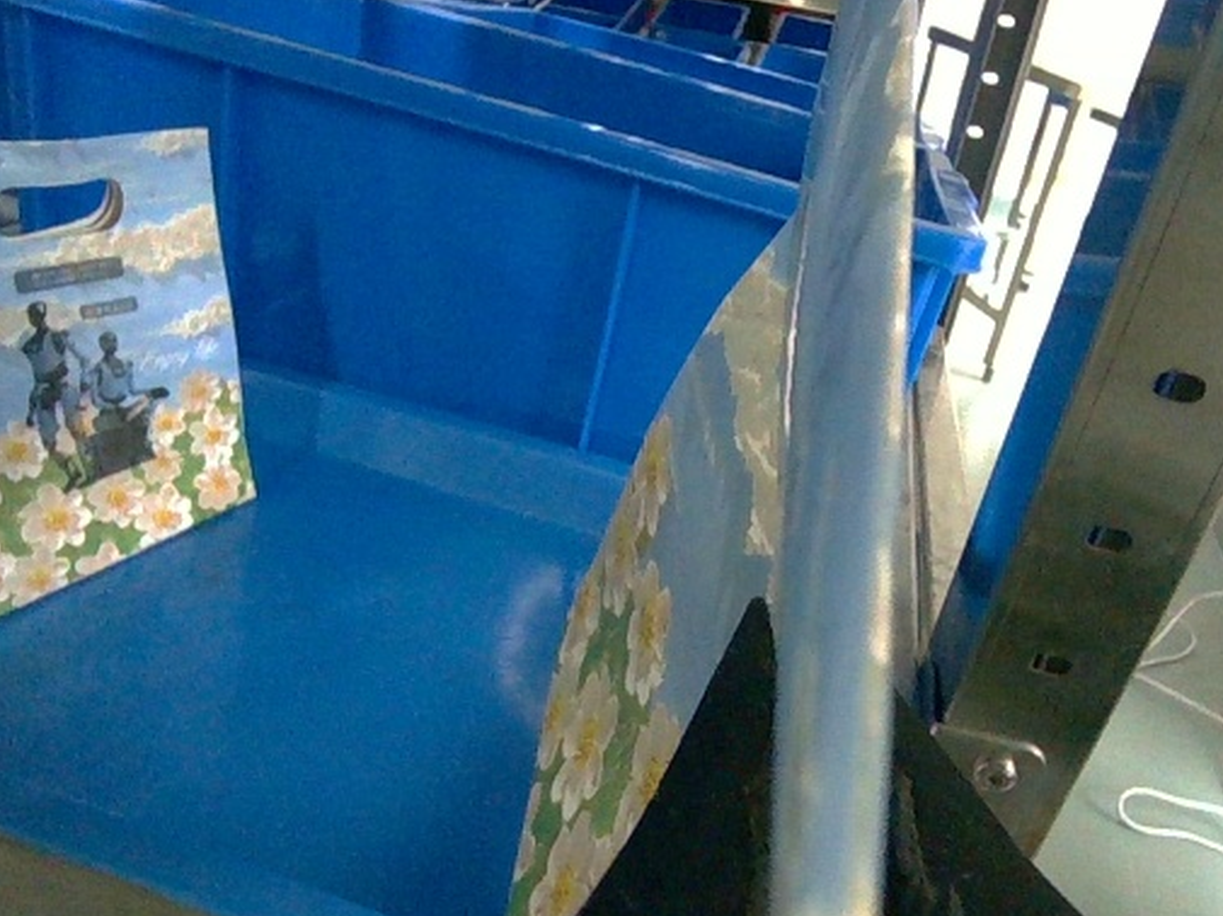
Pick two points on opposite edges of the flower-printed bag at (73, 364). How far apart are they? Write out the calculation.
Physical size ≈ 15.1 cm
Opposite edges: (63, 144), (84, 577)
Apparent size = √((84 - 63)² + (577 - 144)²) = 434 px
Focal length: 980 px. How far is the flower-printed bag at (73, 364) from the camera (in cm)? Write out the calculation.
Depth = focal length × physical size / apparent size = 980 × 15.1 / 434 = 34.1 cm
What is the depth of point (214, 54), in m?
0.416
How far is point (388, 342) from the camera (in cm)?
46.4
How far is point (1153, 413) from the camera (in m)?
0.250
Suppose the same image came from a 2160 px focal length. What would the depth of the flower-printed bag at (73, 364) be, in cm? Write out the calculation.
Depth = focal length × physical size / apparent size = 2160 × 15.1 / 434 = 75.2 cm
